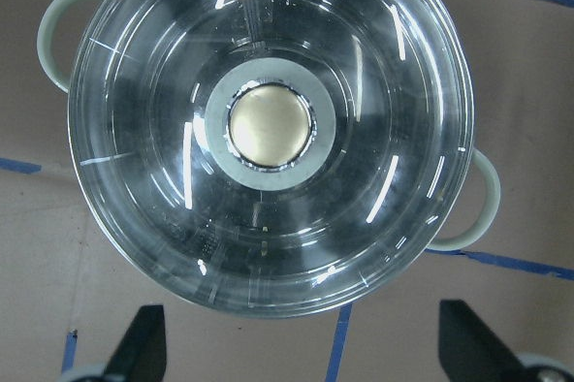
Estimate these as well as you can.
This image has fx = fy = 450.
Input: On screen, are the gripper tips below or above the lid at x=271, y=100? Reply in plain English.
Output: In the camera image, the gripper tips are below the lid at x=271, y=100.
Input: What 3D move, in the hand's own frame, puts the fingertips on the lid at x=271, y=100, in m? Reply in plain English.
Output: To touch the lid at x=271, y=100, the robot must shift its gripper 0.010 m left, 0.077 m up and 0.057 m forward.
